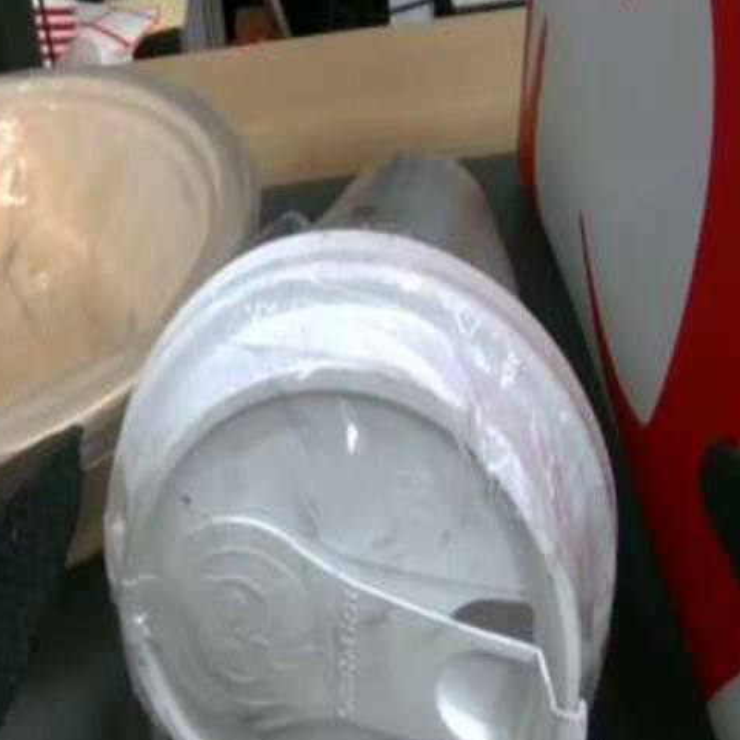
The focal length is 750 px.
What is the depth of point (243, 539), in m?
0.110
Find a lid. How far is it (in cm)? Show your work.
Location: (354, 543)
Edge pixels: (106, 540), (614, 540)
Span in pixels = 614 - 106 = 508 px
Actual span ~ 8.0 cm
Distance = focal length * actual span / span in pixels = 750 * 8.0 / 508 = 11.8 cm
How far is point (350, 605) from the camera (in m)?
0.111
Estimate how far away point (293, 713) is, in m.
0.120
